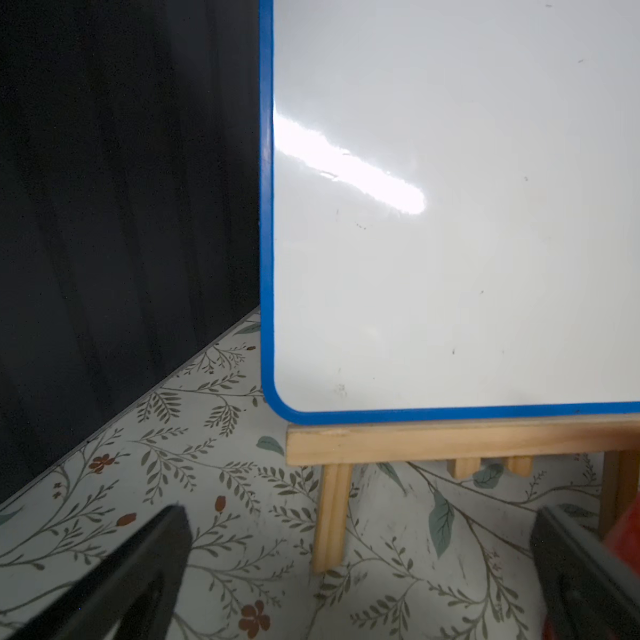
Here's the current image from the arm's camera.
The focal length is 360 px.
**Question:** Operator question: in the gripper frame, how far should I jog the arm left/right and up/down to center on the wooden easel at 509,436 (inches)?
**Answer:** 2.8 inches right; 1.3 inches down

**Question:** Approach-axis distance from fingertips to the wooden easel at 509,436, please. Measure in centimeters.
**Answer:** 6.5 centimeters

